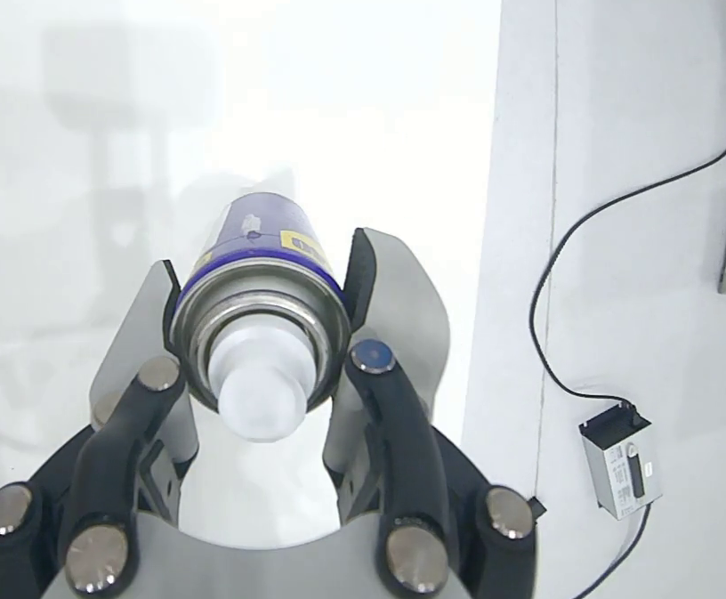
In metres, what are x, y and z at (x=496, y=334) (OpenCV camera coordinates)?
(0.261, 0.073, 0.953)

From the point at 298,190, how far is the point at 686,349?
4.015 ft

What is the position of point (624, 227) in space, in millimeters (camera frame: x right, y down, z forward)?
(538, -148, 978)

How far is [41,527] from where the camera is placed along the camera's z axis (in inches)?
2.53

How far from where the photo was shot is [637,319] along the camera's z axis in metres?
1.06

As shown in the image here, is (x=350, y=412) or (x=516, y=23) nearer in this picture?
(x=350, y=412)

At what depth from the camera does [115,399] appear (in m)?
0.08

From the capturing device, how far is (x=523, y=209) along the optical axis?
89.7 cm

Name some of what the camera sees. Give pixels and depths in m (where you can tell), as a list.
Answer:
- upright spray can [263,235]
- small grey box [617,457]: 1.092 m

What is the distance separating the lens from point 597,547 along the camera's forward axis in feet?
4.13

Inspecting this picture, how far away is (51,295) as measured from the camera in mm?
175

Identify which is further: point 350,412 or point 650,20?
point 650,20

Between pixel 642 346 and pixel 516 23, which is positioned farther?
pixel 642 346

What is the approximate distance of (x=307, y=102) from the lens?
7.04 inches

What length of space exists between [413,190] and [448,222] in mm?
25

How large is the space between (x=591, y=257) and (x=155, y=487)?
1036 millimetres

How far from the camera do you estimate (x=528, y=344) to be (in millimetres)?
983

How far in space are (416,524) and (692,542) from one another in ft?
5.55
